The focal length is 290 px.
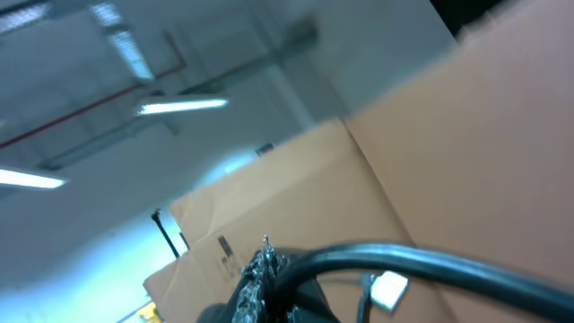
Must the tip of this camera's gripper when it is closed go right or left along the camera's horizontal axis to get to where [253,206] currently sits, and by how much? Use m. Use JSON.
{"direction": "left", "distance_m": 0.103}

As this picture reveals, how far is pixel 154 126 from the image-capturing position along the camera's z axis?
12.400 ft

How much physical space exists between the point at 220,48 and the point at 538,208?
3.796 metres

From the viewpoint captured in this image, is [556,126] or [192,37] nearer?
[556,126]

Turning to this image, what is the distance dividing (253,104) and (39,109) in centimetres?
241.7

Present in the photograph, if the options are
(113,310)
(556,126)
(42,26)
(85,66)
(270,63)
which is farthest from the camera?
(270,63)

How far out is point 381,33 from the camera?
9.743ft

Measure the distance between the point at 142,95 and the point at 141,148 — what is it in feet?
2.178

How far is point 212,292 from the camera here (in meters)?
0.880

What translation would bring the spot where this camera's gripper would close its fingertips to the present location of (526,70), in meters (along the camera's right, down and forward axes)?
(0.354, -0.166, 0.327)

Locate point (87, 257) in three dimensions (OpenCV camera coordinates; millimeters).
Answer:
(-2301, 1134, 3362)

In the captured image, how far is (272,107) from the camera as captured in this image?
4.037 m

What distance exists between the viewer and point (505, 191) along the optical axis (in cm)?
54.2

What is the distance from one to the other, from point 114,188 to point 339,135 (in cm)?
340.2

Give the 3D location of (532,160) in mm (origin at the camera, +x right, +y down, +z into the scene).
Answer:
(405, 1, 471)

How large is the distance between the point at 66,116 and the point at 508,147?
405.9 cm

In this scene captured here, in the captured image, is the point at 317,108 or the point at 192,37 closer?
the point at 192,37

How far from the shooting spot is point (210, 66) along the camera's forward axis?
3.689 m

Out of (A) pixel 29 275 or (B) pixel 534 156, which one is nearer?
(B) pixel 534 156

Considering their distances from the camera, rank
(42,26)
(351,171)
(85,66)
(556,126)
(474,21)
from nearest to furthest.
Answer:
(556,126) → (351,171) → (474,21) → (42,26) → (85,66)

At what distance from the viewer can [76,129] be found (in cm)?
341.0

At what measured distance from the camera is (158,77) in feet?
11.467

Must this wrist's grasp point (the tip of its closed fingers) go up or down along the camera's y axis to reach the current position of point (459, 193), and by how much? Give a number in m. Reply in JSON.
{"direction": "down", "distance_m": 0.041}

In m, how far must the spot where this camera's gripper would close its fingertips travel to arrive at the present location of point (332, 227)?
0.939

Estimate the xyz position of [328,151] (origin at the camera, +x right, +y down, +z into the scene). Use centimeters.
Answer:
(16.1, -3.2, 106.2)

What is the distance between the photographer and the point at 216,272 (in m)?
0.893

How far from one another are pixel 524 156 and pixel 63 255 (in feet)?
13.951
